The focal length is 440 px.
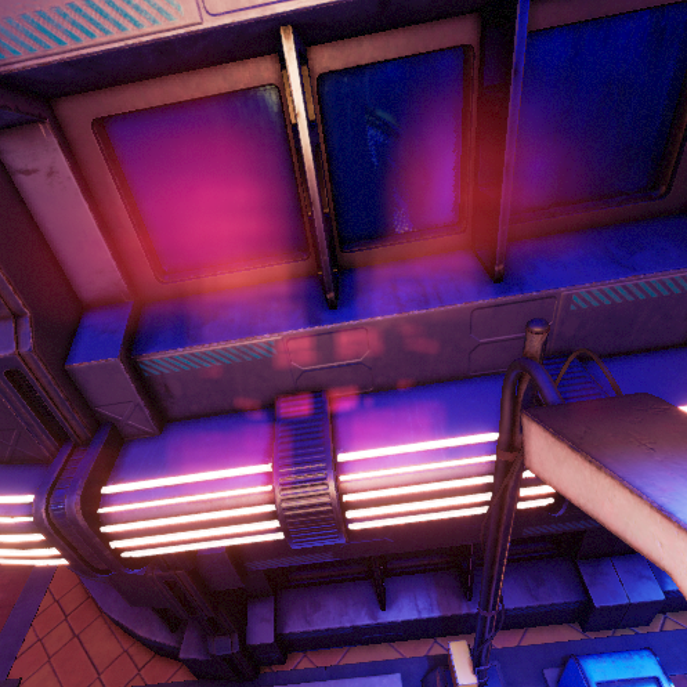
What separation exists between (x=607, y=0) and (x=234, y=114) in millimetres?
2233

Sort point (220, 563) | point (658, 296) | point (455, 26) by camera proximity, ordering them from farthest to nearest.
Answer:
point (220, 563)
point (658, 296)
point (455, 26)

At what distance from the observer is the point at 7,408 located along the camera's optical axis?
9.58 ft

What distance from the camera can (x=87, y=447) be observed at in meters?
3.09

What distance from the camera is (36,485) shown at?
3061 millimetres

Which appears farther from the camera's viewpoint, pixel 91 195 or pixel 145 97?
pixel 91 195

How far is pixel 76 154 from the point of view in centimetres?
286

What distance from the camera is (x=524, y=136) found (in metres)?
3.22

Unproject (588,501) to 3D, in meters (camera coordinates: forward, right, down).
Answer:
(1.17, 0.64, 0.42)

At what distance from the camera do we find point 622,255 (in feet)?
10.5

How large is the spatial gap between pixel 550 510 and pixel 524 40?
2.84m

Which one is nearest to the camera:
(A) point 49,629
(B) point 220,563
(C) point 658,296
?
(C) point 658,296

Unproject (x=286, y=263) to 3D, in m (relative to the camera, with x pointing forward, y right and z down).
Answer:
(3.39, -0.44, -0.59)

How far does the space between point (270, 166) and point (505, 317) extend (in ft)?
6.38

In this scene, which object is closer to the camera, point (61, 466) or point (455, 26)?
point (455, 26)

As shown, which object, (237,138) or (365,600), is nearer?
(237,138)

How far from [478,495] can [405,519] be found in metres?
0.52

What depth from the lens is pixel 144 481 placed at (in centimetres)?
294

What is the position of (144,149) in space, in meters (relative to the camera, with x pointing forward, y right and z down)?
(3.05, -1.35, -1.29)

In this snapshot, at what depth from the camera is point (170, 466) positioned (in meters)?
3.06

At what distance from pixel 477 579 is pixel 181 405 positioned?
16.0 ft

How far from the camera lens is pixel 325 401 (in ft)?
10.8

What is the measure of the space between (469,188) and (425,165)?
35 cm
